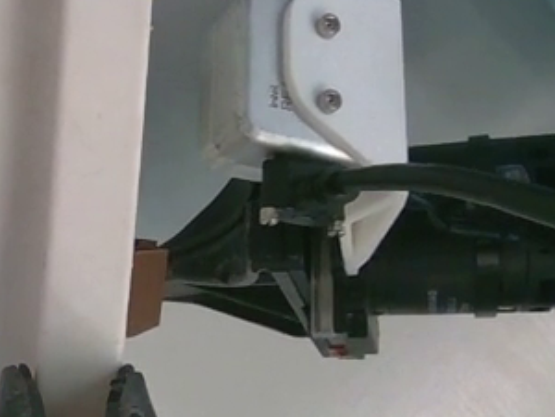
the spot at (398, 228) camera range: 264 mm
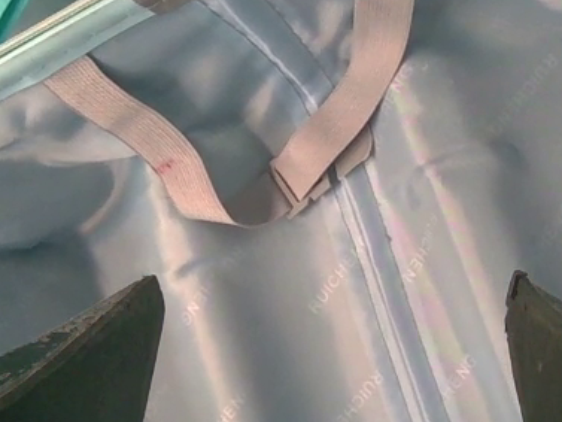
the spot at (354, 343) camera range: 301 mm
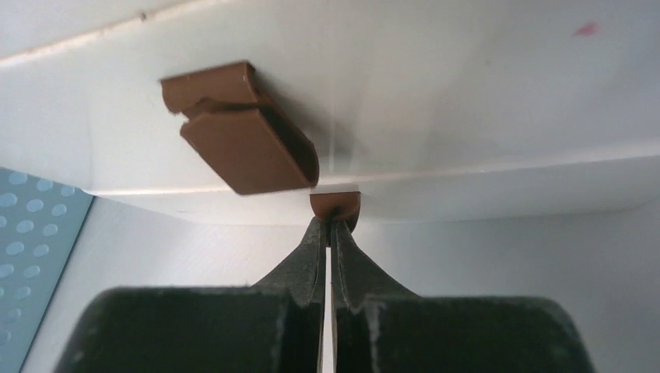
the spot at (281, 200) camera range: 147 mm
